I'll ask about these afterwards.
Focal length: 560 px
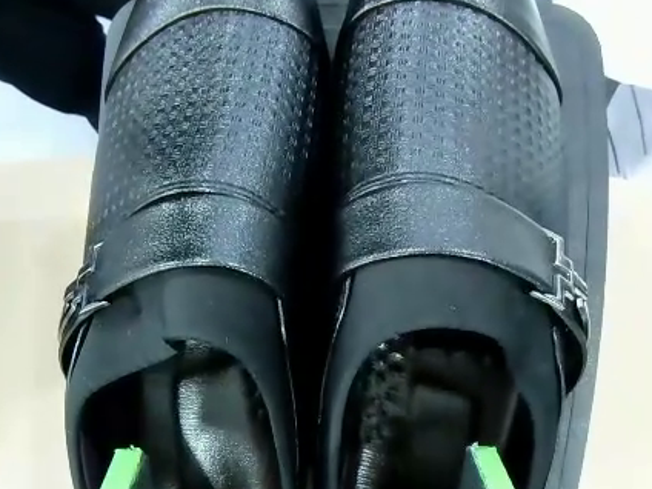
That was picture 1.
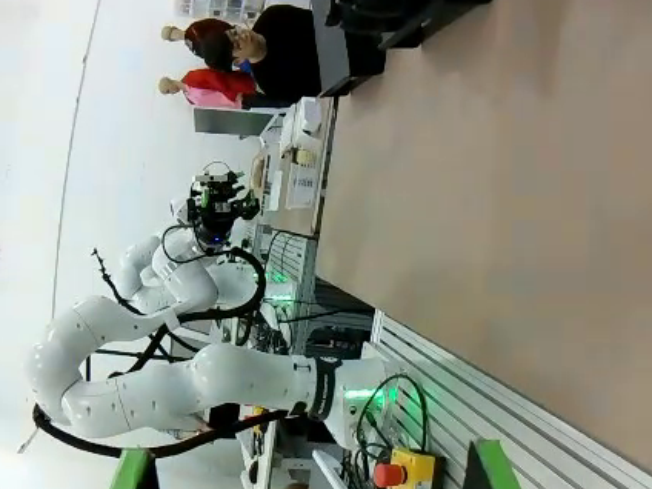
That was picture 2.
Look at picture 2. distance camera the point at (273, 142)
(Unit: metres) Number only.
3.191
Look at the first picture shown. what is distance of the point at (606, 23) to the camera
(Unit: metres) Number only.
0.339
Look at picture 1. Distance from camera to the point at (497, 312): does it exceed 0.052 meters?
Yes
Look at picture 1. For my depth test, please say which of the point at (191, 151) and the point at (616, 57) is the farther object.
point at (616, 57)
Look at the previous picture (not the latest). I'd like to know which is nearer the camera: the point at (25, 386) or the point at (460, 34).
point at (460, 34)
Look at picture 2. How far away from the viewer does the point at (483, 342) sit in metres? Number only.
0.521
